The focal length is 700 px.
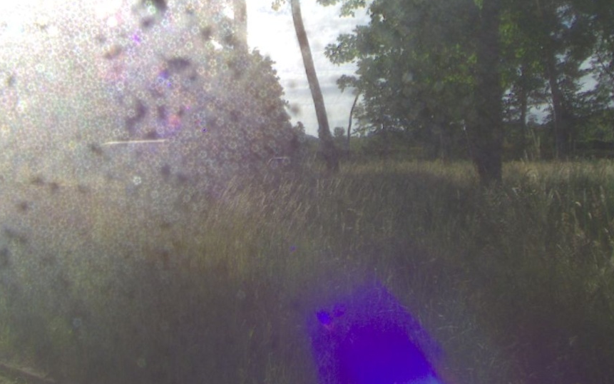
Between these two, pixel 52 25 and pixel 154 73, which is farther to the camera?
pixel 52 25

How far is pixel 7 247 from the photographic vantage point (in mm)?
5706

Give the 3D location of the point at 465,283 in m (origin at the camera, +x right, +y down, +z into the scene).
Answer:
(0.92, 0.51, 4.23)

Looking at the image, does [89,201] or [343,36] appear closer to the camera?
[89,201]

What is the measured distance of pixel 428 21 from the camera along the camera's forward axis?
1721cm

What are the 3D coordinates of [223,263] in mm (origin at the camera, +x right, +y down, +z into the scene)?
(-649, 525, 5360)

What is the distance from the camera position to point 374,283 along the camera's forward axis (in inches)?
180

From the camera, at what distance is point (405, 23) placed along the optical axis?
684 inches

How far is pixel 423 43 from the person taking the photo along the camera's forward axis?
56.1 feet

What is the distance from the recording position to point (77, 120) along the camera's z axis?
55687 millimetres

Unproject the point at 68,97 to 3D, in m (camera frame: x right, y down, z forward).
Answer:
(-19.23, -7.31, 54.67)

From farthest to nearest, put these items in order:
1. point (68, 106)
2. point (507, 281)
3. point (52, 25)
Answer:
point (68, 106)
point (52, 25)
point (507, 281)

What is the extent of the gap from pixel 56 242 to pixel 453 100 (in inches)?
566

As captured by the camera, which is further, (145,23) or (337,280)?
(145,23)

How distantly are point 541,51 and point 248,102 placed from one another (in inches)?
295

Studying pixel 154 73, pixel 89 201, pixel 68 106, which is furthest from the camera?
pixel 68 106

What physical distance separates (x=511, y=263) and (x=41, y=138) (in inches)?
2093

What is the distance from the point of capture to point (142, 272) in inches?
239

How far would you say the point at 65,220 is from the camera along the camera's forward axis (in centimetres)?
748

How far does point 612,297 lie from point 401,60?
536 inches

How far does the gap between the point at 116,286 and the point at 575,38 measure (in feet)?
138

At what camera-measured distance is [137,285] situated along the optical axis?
6.09 m

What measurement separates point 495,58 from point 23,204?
1311 cm
